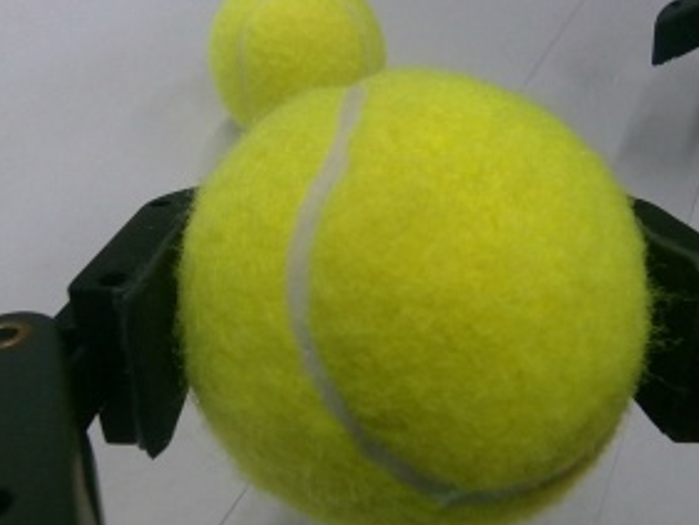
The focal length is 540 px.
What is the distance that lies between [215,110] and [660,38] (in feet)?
0.631

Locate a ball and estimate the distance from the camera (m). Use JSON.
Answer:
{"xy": [409, 309], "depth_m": 0.047}

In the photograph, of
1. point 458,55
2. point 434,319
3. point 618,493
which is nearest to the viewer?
point 434,319

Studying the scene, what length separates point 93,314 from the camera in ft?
0.244

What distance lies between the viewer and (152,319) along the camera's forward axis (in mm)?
79

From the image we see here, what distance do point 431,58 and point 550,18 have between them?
3.46 inches

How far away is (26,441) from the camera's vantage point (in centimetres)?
5.6

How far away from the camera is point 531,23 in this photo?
30.3 cm

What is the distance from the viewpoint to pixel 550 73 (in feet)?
0.916

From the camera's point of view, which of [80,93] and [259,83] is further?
[80,93]

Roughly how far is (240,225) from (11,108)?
0.223 m

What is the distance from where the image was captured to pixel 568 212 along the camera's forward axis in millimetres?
52

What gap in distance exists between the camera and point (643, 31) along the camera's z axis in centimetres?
30.9

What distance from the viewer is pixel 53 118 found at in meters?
0.225

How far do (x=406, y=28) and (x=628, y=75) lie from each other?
12.0cm

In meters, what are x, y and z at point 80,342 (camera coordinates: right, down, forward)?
(-0.038, 0.011, 0.077)

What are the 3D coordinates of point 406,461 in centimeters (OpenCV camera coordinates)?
(0.5, 1.8, 5.0)
